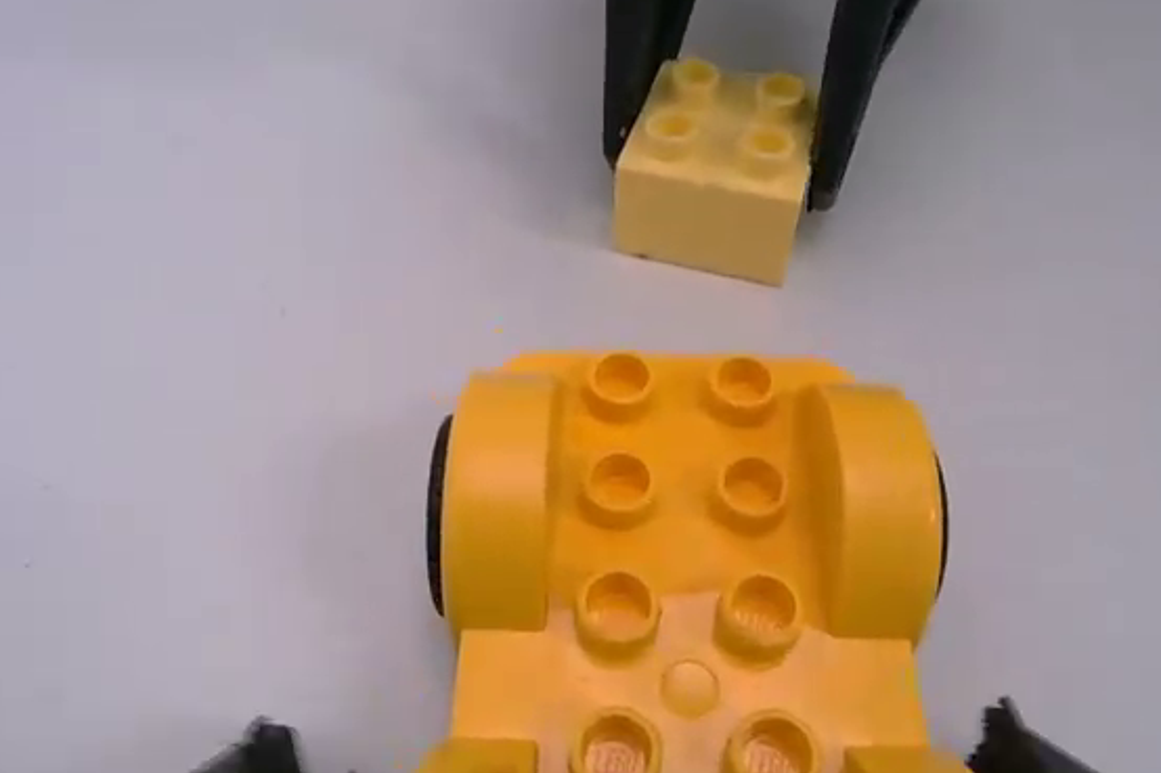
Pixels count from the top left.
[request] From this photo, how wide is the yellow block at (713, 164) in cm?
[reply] 3.2 cm
